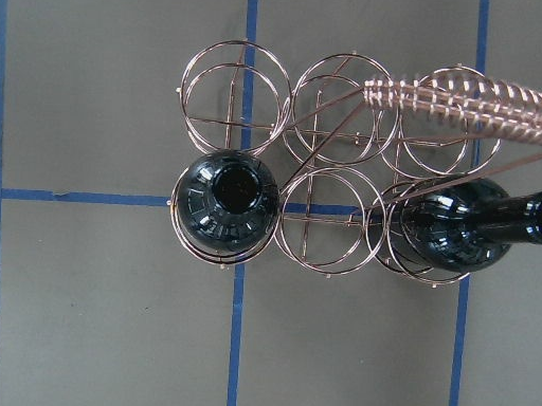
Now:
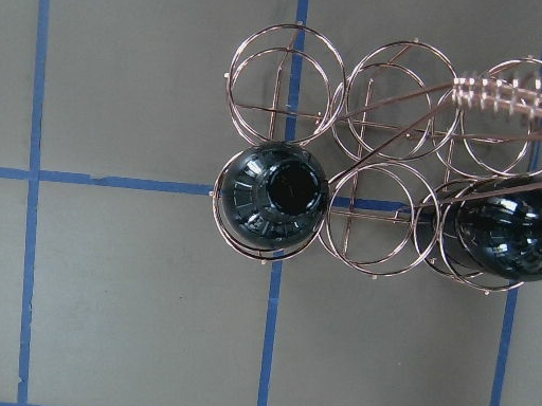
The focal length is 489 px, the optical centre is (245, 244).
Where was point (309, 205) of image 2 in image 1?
[252, 204]
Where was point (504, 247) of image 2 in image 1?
[444, 241]
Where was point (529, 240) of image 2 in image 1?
[463, 233]
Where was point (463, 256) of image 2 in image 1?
[410, 252]
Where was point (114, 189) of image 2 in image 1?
[77, 205]
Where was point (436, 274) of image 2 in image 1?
[390, 272]
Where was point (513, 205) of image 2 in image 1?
[450, 201]
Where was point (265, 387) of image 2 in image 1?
[233, 391]
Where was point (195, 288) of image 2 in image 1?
[160, 297]
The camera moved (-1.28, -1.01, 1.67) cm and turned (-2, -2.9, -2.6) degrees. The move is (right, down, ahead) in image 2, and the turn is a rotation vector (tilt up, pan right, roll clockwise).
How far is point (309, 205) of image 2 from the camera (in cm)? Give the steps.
In image 1: (252, 204)
Lens distortion: small
With the camera's turn undone = (252, 204) rotated by (2, 2.9, 2.6) degrees = (279, 188)
Disparity in x = 279 - 309 = -30 px
Pixels from centre = 279 - 245 = 34 px
Depth = (focal length · move right - pixels from centre · move ahead) / disparity = (489 · (-1.28) - 34 · 1.67) / (-30) = (-625.92 - 56.78) / (-30) = -682.7 / (-30) = 22.8 cm
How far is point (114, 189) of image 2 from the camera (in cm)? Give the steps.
In image 1: (77, 205)
Lens distortion: small
With the camera's turn undone = (77, 205) rotated by (2, 2.9, 2.6) degrees = (106, 182)
Disparity in x = 106 - 114 = -8 px, too small to triangulate
Estimated depth ≈ 47.8 cm
